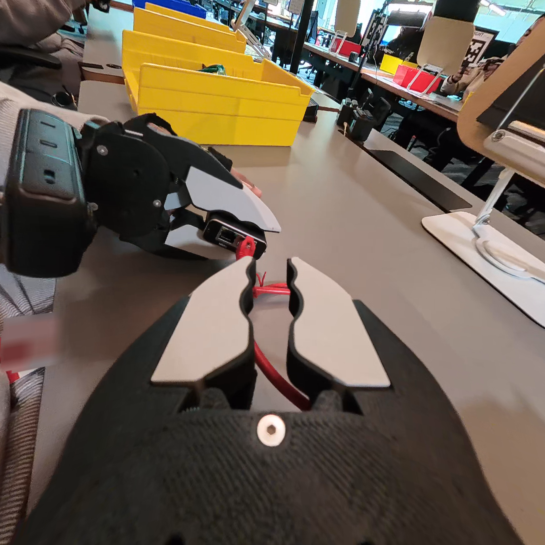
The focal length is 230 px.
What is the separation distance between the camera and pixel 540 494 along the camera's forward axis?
0.541 feet

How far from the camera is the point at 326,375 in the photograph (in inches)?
2.61

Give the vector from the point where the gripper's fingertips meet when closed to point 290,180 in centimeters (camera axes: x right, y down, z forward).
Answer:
(3.1, -15.0, 24.7)

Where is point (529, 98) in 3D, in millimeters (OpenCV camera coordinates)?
(293, -198, 261)

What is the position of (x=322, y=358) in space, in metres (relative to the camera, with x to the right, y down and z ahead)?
(0.016, 0.027, 0.071)

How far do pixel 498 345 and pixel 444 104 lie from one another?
2102mm

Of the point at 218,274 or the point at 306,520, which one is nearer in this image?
the point at 306,520

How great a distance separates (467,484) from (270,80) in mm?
658

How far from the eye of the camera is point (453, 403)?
0.196 meters

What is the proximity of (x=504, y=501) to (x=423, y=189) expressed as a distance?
0.507 meters

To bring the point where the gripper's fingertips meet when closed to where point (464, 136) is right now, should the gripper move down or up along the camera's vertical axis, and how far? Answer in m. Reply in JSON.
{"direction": "up", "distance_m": 0.176}

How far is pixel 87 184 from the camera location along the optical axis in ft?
0.508

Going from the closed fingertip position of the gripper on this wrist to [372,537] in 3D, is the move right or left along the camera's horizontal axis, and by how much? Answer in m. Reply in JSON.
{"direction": "right", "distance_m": 0.017}

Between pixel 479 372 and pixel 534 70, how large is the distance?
1.133ft

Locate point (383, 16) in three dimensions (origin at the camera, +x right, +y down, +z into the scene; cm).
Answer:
(79.8, -183.4, 163.7)

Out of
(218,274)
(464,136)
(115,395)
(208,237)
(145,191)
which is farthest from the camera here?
(464,136)

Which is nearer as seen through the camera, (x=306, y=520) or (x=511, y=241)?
(x=306, y=520)

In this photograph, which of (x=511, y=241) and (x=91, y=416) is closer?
(x=91, y=416)

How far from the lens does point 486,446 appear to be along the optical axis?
0.179 meters

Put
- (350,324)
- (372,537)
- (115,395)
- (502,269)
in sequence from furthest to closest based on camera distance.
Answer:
(502,269), (350,324), (115,395), (372,537)

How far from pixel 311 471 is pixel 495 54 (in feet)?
11.370

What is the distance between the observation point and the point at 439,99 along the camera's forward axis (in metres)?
1.731

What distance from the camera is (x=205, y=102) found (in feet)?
1.156

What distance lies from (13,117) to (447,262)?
0.494 metres

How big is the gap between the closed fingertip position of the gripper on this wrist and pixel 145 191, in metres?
0.106

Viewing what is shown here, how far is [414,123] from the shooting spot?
168.7 centimetres

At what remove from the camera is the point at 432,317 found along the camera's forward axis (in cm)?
25.6
